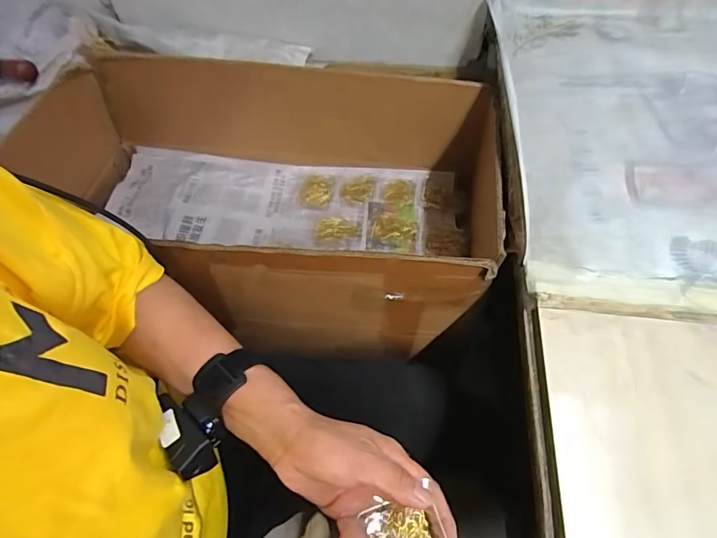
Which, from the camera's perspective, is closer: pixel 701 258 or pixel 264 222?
pixel 701 258

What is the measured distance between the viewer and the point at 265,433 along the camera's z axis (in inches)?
13.50

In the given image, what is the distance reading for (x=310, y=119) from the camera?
0.693m

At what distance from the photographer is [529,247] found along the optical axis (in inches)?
17.14

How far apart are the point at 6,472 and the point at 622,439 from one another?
0.384 m

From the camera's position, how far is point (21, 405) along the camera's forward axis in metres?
0.219

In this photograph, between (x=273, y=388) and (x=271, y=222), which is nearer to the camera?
(x=273, y=388)

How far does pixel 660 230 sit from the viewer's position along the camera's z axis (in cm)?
43.7

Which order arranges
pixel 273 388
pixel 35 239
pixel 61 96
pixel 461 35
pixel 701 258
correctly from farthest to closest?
pixel 461 35 > pixel 61 96 > pixel 701 258 > pixel 273 388 > pixel 35 239

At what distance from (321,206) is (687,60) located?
1.717 ft

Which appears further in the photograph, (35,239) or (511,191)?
(511,191)

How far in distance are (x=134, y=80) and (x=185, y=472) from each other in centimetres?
57.2

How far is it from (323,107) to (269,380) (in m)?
0.450

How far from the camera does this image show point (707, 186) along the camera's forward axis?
455 mm

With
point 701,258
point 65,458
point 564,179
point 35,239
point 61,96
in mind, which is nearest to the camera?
point 65,458

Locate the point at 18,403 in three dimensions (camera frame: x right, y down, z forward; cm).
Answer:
(-16.4, 6.5, 21.8)

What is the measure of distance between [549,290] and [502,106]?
282 mm

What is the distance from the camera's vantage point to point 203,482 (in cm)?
39.9

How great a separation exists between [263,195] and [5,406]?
1.809 feet

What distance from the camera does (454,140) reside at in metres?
0.711

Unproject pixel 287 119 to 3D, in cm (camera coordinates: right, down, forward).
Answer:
(-10.9, -23.2, 70.0)

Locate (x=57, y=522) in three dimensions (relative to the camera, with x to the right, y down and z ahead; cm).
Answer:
(-15.2, 12.8, 22.8)

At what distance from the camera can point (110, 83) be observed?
66.6 cm
